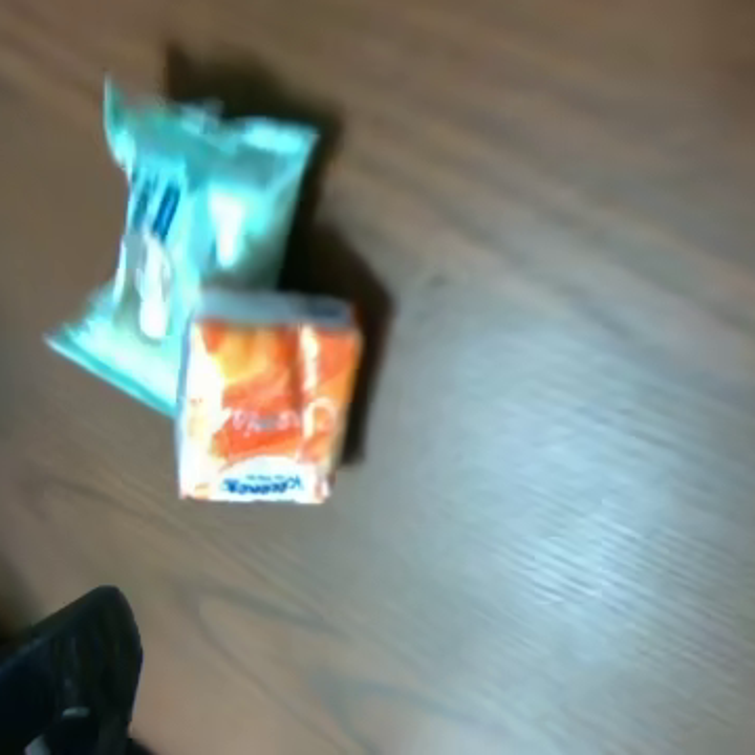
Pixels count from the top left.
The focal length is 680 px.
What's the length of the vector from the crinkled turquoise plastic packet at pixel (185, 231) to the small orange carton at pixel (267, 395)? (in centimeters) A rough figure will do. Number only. 6
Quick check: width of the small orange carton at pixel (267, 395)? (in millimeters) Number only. 53
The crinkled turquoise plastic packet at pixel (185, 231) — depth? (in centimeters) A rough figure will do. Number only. 21
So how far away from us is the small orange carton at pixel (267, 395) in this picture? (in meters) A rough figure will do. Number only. 0.22
